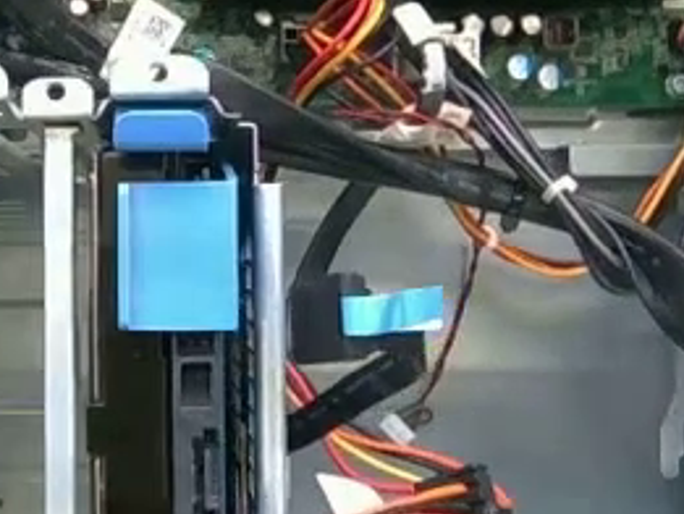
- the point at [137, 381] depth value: 18.4 cm.
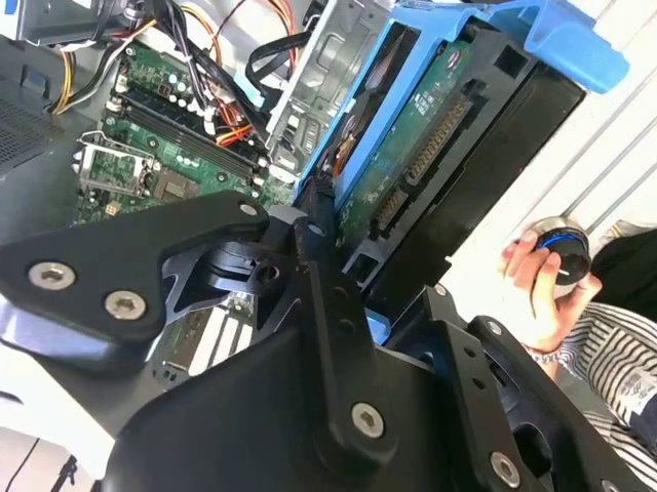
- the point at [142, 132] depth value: 40.4 cm.
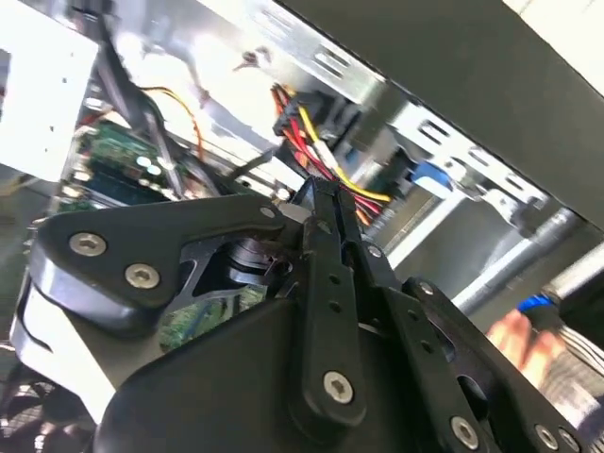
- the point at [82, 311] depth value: 6.6 cm.
